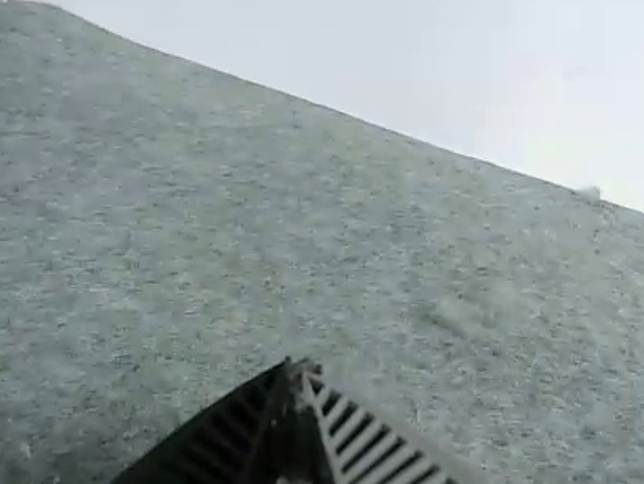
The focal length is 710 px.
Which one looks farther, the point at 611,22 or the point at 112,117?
the point at 112,117

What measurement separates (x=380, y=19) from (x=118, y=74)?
0.570 feet

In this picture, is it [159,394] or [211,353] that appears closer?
[159,394]

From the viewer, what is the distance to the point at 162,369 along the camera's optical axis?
0.271m

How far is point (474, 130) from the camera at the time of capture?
0.452 meters

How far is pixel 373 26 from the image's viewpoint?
1.464 feet

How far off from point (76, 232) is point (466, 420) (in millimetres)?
195

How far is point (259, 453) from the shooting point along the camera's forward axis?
107 millimetres

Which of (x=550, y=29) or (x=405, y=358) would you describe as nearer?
(x=405, y=358)

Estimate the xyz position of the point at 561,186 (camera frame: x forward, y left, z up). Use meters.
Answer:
(0.444, -0.150, 0.034)

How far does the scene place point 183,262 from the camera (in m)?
0.327

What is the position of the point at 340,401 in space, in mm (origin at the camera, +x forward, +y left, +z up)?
(116, -3, -26)

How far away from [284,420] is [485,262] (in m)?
0.264

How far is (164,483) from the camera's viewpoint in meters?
0.098

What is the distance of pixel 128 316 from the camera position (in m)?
0.292

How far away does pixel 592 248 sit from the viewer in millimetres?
391

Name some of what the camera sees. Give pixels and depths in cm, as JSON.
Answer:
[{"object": "white wall", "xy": [462, 13], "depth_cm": 42.2}]

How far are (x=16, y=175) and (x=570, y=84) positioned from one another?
0.308 metres
